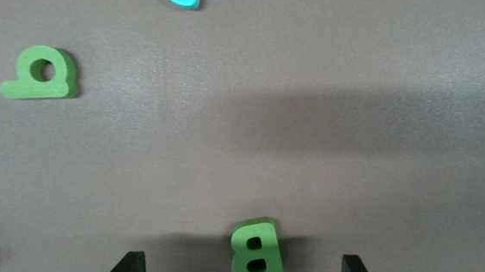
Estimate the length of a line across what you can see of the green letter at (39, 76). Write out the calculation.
True size ≈ 2.5 cm
Endpoints: (39, 45), (39, 99)
Apparent size = 99 - 45 = 54 px
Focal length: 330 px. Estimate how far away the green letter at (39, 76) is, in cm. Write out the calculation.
Depth = focal length · true size / apparent size = 330 · 2.5 / 54 = 15.3 cm
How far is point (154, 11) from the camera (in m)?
0.156
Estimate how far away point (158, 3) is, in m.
0.156
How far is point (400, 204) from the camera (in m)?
0.167
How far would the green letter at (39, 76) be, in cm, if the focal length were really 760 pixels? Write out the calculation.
Depth = focal length · true size / apparent size = 760 · 2.5 / 54 = 35.2 cm
